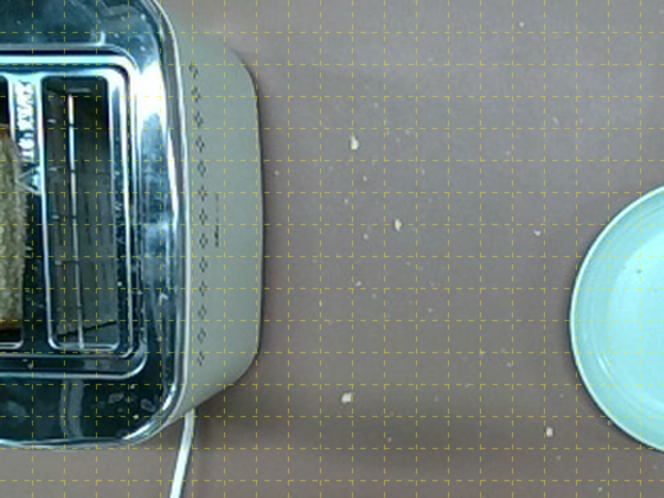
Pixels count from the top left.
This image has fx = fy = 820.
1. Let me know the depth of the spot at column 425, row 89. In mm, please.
583
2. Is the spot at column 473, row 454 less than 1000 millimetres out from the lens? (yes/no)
yes
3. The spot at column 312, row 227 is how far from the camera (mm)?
598
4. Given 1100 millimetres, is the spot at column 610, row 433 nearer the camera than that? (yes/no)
yes
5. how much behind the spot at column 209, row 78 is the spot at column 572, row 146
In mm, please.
84
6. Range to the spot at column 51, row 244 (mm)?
449
